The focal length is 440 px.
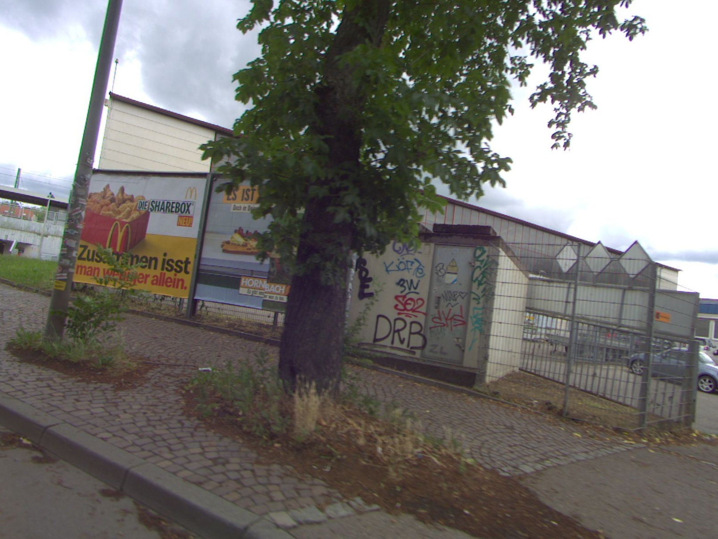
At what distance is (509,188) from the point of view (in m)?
3.87

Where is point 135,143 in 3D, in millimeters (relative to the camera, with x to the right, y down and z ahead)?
(-11560, -6274, 24043)

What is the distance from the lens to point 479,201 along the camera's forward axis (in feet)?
13.7

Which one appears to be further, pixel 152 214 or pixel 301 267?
pixel 152 214

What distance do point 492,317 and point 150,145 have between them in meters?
22.6

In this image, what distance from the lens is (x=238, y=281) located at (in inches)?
361

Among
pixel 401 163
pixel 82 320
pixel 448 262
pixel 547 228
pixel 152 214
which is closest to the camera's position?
pixel 401 163

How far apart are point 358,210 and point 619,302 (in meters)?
7.53

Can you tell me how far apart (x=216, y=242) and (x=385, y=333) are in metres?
4.06

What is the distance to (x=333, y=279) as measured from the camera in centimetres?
383

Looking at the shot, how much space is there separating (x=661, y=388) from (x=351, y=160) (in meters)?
5.60

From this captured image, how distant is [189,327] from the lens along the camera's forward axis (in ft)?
30.5

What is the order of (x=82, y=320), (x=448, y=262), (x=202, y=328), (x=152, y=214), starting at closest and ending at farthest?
(x=82, y=320), (x=448, y=262), (x=202, y=328), (x=152, y=214)

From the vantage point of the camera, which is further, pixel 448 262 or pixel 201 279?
pixel 201 279

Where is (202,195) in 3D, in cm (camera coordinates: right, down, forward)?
(-338, -153, 991)

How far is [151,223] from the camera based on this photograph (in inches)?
406

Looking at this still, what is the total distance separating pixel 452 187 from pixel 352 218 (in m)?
1.01

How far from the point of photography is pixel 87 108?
583 centimetres

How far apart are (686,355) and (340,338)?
6.18 m

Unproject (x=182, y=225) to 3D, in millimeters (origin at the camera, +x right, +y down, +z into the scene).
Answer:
(-3851, -917, 10017)

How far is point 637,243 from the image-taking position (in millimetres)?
8594

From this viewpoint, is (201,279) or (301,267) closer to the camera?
(301,267)

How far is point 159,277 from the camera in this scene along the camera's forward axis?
33.1 feet
